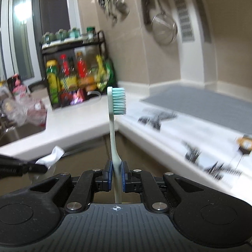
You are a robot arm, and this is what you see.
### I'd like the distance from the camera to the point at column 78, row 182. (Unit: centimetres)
7.8 cm

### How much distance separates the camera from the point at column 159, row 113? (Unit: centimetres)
43.0 cm

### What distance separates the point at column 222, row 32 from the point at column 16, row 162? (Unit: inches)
36.2 in

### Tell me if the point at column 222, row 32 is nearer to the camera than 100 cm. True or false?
true

